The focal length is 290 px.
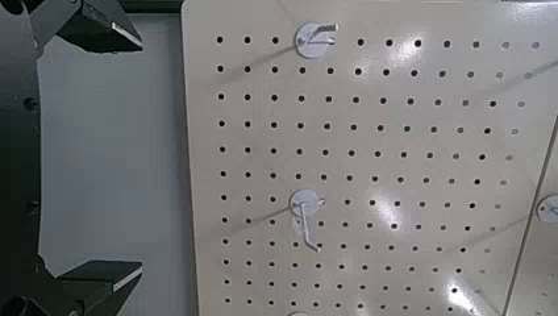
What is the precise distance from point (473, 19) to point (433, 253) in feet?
0.856

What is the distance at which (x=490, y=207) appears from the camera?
1.073ft

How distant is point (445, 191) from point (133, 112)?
37.8 cm

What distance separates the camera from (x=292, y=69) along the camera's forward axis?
29.6cm

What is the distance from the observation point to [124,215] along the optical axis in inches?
14.96

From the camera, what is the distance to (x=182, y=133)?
1.142 ft

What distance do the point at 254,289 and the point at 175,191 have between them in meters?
0.162

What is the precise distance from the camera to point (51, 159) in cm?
36.3

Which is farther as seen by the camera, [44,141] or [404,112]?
[44,141]

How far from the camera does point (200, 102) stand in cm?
30.8

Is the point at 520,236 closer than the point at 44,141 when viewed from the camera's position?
Yes

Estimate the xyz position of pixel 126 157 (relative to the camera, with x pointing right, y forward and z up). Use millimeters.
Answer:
(-194, 358, 5)

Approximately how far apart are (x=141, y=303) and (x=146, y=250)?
3.58 inches

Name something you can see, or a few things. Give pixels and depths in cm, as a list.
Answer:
- pegboard (382, 158): 31.7 cm

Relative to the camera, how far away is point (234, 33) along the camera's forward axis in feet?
0.946

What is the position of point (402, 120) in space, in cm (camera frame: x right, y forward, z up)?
(13.0, 30.5, 4.4)

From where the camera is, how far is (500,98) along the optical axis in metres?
0.296

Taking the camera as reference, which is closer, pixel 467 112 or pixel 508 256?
pixel 467 112
